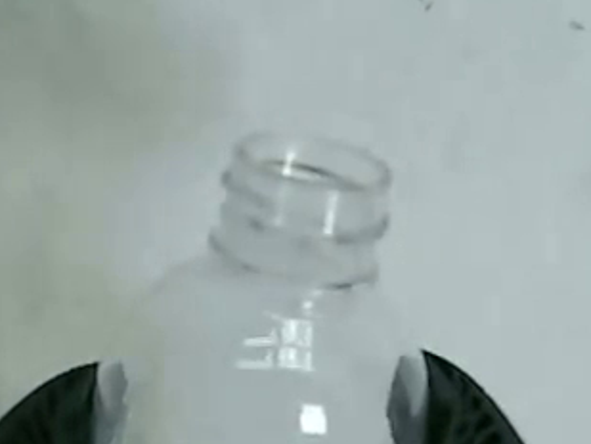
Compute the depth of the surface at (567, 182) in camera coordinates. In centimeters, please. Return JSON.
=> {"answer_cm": 18.2}
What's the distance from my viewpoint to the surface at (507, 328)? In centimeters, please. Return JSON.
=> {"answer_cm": 18.9}
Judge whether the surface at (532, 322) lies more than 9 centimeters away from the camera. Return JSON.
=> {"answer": true}
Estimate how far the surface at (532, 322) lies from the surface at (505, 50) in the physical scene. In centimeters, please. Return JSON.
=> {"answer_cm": 5.8}
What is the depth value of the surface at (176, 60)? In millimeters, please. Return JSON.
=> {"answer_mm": 170}
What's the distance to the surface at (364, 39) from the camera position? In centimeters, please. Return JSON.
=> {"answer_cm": 17.2}
